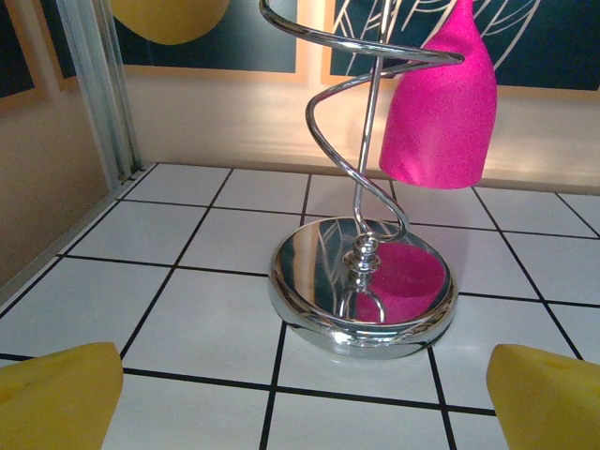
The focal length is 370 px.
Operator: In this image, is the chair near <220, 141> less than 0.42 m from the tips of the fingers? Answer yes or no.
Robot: I can't see the chair here.
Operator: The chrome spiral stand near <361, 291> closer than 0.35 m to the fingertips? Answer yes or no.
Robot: yes
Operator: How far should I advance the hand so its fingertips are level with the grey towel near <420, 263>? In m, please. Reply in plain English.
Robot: I can't tell, because I don't see any grey towel.
